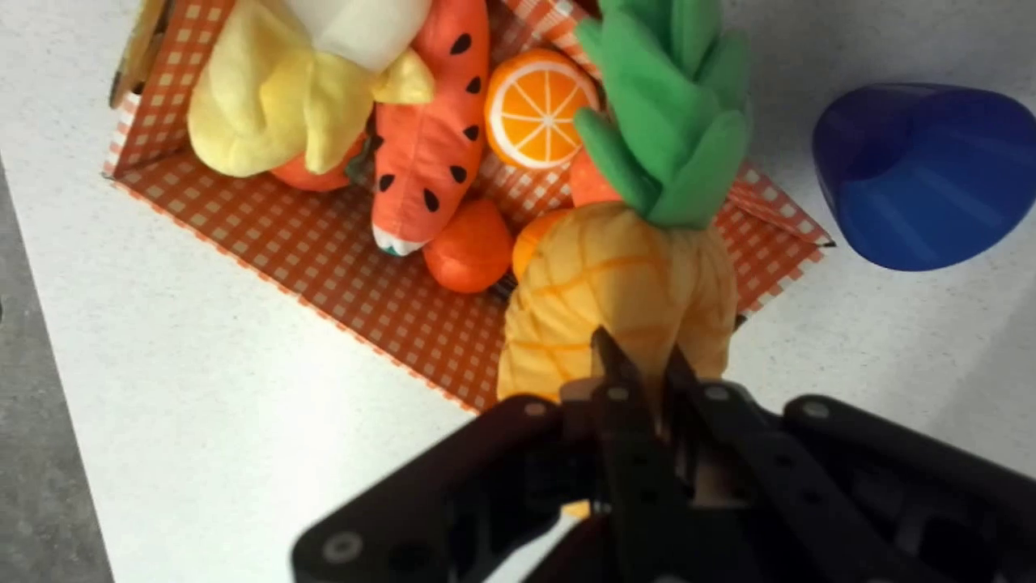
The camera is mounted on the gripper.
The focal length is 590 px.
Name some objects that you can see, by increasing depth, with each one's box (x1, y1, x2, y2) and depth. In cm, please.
- plush banana toy: [188, 0, 434, 177], 22.7 cm
- blue plastic cup: [813, 83, 1036, 271], 26.3 cm
- orange slice toy: [486, 49, 600, 169], 27.3 cm
- red plush fruit: [570, 149, 622, 208], 28.6 cm
- red plush fruit: [270, 134, 367, 193], 29.2 cm
- red plush fruit: [422, 199, 514, 293], 30.8 cm

